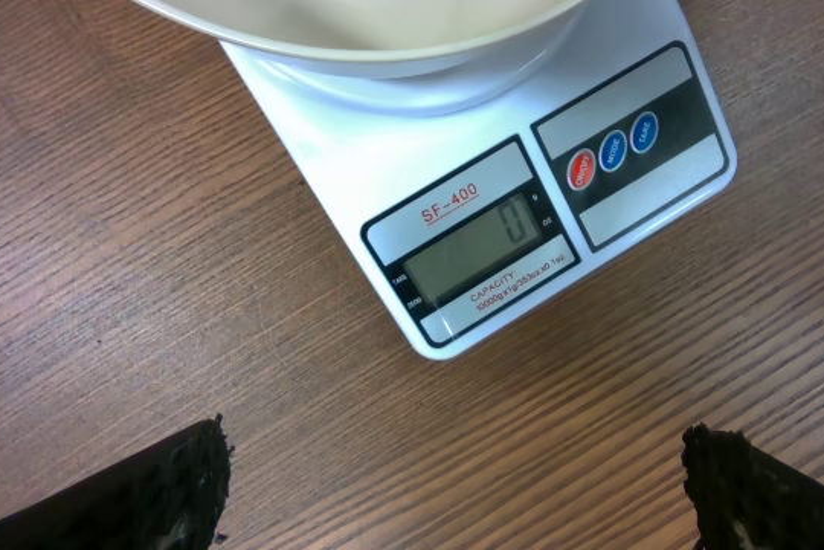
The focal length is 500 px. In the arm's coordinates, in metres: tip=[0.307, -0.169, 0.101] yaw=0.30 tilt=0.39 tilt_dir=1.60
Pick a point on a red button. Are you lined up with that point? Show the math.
Red button: pixel (582, 170)
Going straight down, the gripper lands at: (440, 344)
Offset right in the picture ≈ 0.053 m
Offset up in the picture ≈ 0.067 m
Picture right, in the arm's axes = (cos(yaw), sin(yaw)) = (cos(0.30), sin(0.30)) = (0.955, 0.296)
Picture up, in the arm's axes = (-sin(yaw), cos(yaw)) = (-0.296, 0.955)
Move = offset right × picture right + offset up × picture up = 0.053 × (0.955, 0.296) + 0.067 × (-0.296, 0.955) = (0.031, 0.080) m
Target = tip + move = (0.307, -0.169) + (0.031, 0.080) = (0.338, -0.089) m
Distance to move = √(0.031² + 0.080²) = 0.086 m
Lined up (within 0.02 m)? 0.086 ≥ 0.02, so no
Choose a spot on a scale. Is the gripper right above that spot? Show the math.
Scale: pixel (496, 168)
Going straight down, the gripper lands at: (440, 344)
Offset right in the picture ≈ 0.019 m
Offset up in the picture ≈ 0.066 m
Picture right, in the arm's axes = (cos(yaw), sin(yaw)) = (cos(0.30), sin(0.30)) = (0.955, 0.296)
Picture up, in the arm's axes = (-sin(yaw), cos(yaw)) = (-0.296, 0.955)
Move = offset right × picture right + offset up × picture up = 0.019 × (0.955, 0.296) + 0.066 × (-0.296, 0.955) = (-0.001, 0.069) m
Target = tip + move = (0.307, -0.169) + (-0.001, 0.069) = (0.306, -0.100) m
Distance to move = √((-0.001)² + 0.069²) = 0.069 m
Lined up (within 0.02 m)? 0.069 ≥ 0.02, so no
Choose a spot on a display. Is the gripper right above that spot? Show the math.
Display: pixel (501, 231)
Going straight down, the gripper lands at: (440, 344)
Offset right in the picture ≈ 0.022 m
Offset up in the picture ≈ 0.043 m
Picture right, in the arm's axes = (cos(yaw), sin(yaw)) = (cos(0.30), sin(0.30)) = (0.955, 0.296)
Picture up, in the arm's axes = (-sin(yaw), cos(yaw)) = (-0.296, 0.955)
Move = offset right × picture right + offset up × picture up = 0.022 × (0.955, 0.296) + 0.043 × (-0.296, 0.955) = (0.008, 0.048) m
Target = tip + move = (0.307, -0.169) + (0.008, 0.048) = (0.315, -0.121) m
Distance to move = √(0.008² + 0.048²) = 0.049 m
Lined up (within 0.02 m)? 0.049 ≥ 0.02, so no
